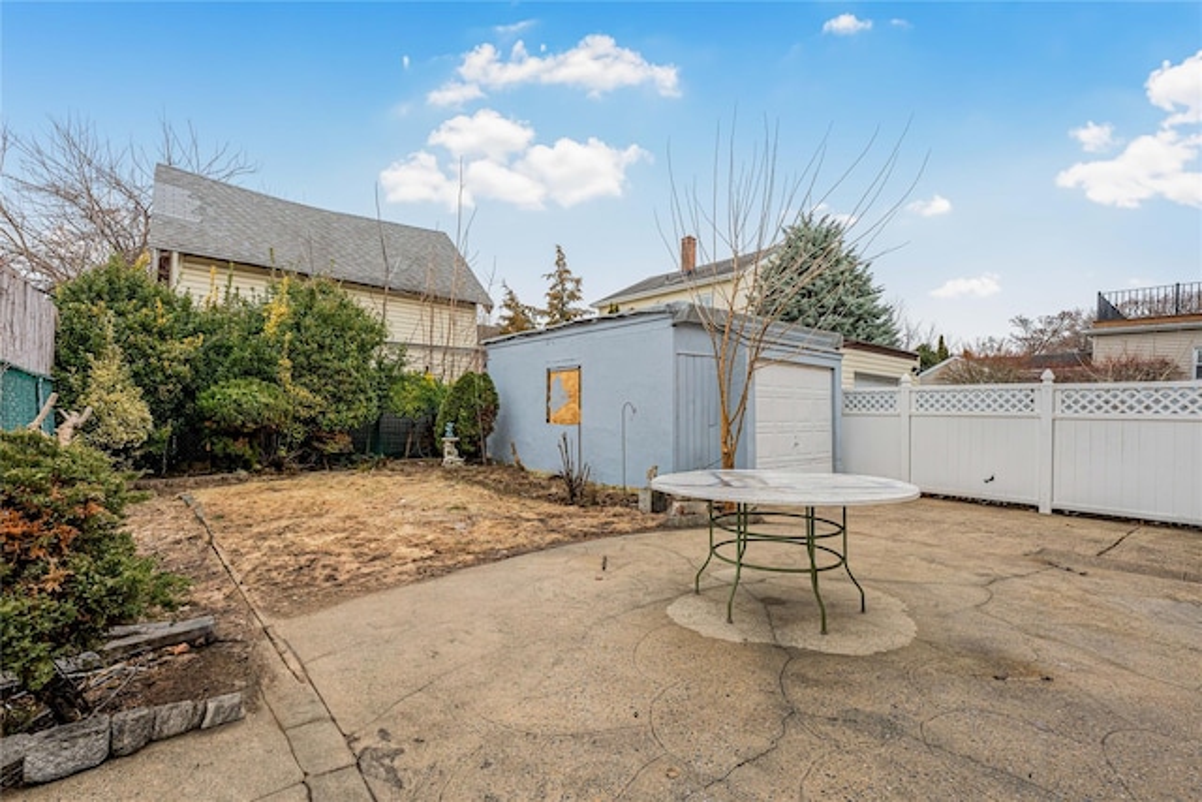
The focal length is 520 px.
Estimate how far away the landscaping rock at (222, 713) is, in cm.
184.2
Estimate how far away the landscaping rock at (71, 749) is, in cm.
156.1
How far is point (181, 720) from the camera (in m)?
1.76
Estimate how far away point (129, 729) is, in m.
1.67
